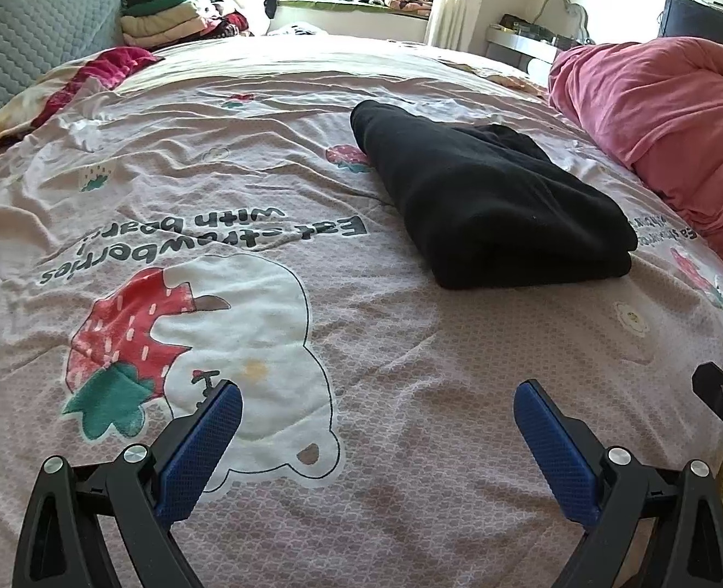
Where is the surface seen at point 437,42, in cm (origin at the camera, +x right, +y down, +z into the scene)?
(61.3, -210.8, 218.8)

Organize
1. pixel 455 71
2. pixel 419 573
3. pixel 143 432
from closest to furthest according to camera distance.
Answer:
pixel 419 573
pixel 143 432
pixel 455 71

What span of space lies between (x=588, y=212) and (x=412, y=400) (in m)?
0.188

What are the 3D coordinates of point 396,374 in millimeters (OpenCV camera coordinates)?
(16, 38, 157)

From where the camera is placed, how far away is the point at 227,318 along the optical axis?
17.0 cm

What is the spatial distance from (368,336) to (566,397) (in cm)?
11.4

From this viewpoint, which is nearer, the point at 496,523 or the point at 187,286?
the point at 496,523

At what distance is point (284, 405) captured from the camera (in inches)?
5.51

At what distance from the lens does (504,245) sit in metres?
0.179

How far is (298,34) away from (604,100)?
2115mm

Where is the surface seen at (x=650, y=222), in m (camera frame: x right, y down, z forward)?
(0.413, -0.103, 0.342)

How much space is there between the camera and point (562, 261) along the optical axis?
7.82 inches

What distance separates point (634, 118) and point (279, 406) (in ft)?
2.340

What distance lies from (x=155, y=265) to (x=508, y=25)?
341.2cm

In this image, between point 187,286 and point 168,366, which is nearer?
point 168,366

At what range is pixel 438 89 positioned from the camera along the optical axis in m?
0.568

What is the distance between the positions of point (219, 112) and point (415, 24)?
275.2cm

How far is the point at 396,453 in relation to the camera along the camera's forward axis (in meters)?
0.129

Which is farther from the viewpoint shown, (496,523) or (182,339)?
(182,339)

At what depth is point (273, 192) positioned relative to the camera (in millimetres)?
272

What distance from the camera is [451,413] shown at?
0.145 meters

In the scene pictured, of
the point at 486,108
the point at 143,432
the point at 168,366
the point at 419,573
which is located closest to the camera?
the point at 419,573

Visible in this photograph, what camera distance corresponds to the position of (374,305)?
18.8 centimetres
